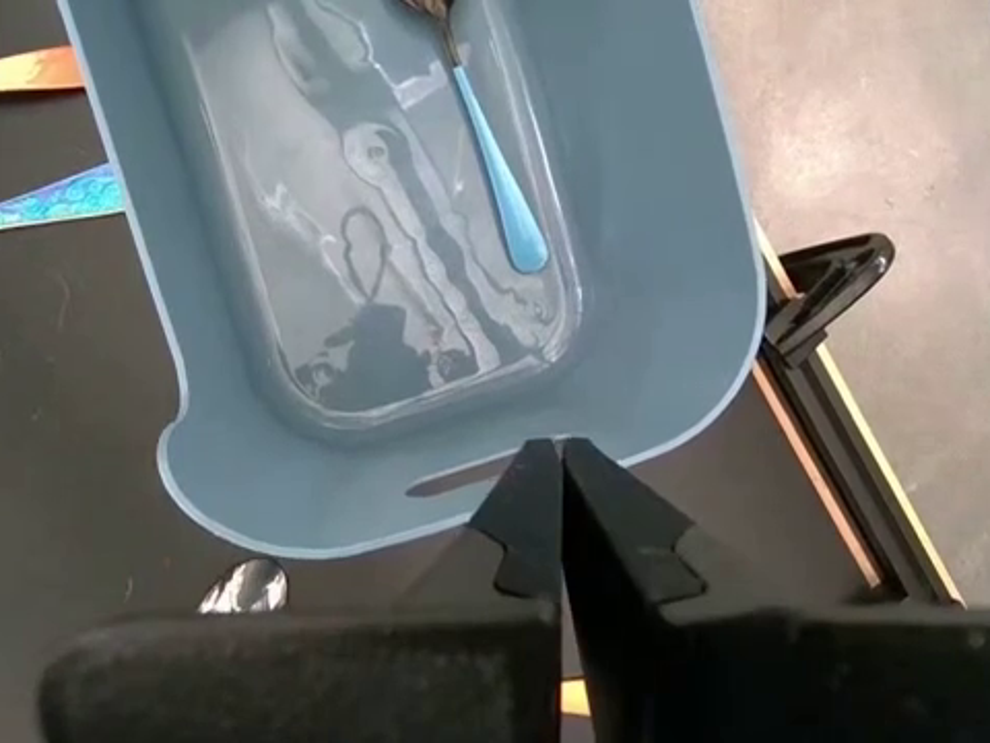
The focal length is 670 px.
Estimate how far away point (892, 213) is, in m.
1.388
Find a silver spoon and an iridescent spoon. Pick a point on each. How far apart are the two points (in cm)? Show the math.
Silver spoon: pixel (248, 591), depth ≈ 29.6 cm
Iridescent spoon: pixel (526, 248), depth ≈ 31.0 cm
Offset across the image ≈ 19.8 cm
Depth offset = 31.0 − 29.6 = 1.4 cm
Total distance = √(offset across the image² + depth offset²) = √(19.8² + 1.4²) = 19.8 cm
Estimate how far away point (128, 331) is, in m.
0.285
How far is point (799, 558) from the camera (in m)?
0.339
